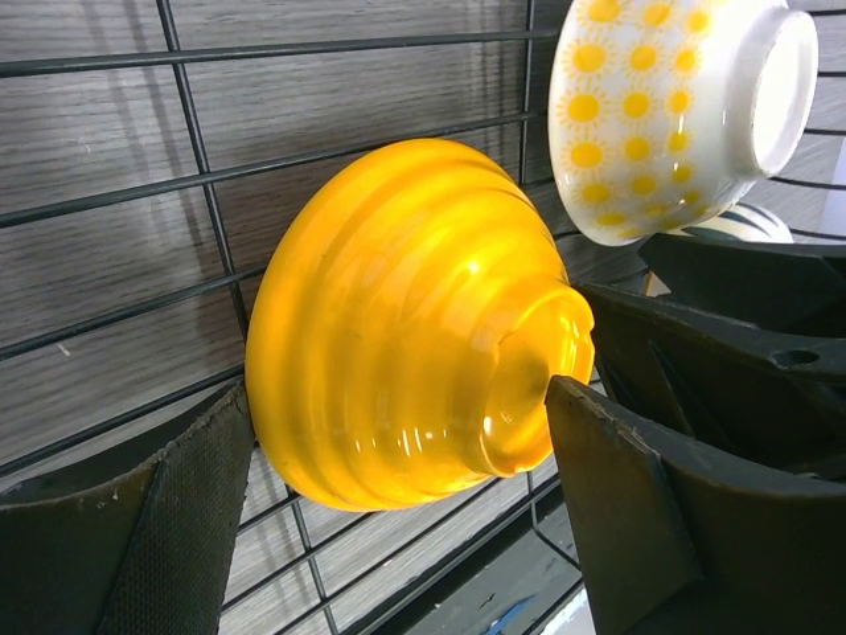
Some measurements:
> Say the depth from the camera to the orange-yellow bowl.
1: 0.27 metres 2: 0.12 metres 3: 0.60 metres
2
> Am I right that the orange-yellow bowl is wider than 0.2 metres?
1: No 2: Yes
1
